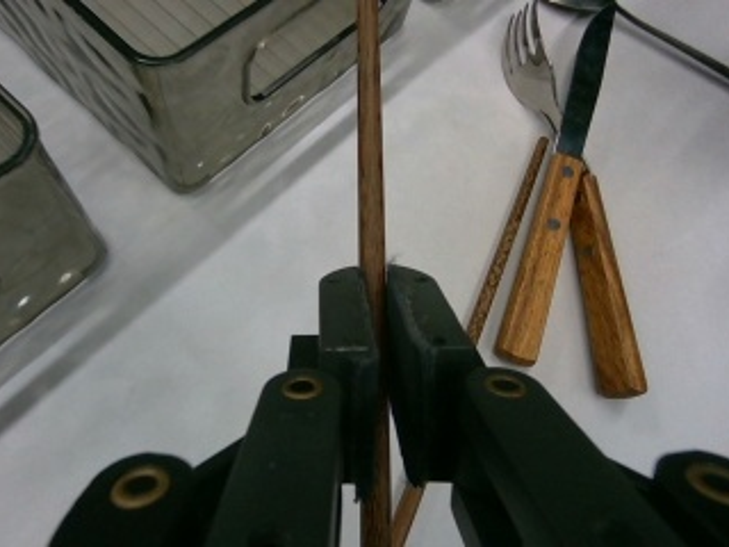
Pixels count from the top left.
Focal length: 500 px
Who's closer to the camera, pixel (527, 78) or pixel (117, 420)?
Pixel (117, 420).

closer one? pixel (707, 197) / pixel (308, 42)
Pixel (308, 42).

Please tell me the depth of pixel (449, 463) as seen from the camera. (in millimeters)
69 mm.

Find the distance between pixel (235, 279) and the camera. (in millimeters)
194 mm.

